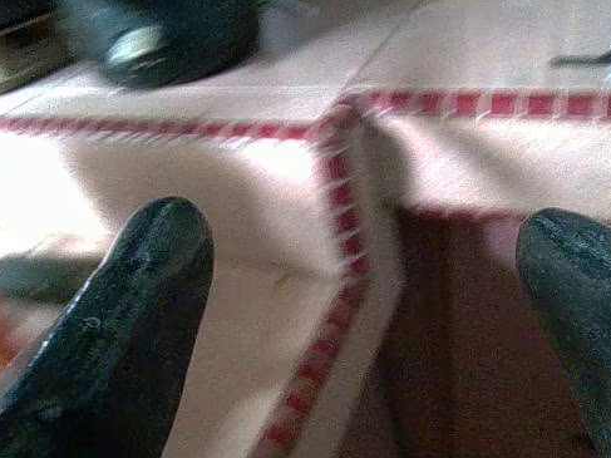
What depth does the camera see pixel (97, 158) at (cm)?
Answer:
approximately 40.1 cm
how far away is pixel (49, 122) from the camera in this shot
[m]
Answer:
approximately 0.416 m
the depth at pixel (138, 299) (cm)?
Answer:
approximately 7.0 cm
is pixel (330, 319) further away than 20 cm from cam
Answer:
yes
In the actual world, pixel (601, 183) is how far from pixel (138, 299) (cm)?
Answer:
approximately 27.0 cm
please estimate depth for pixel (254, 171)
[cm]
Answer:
approximately 32.6 cm
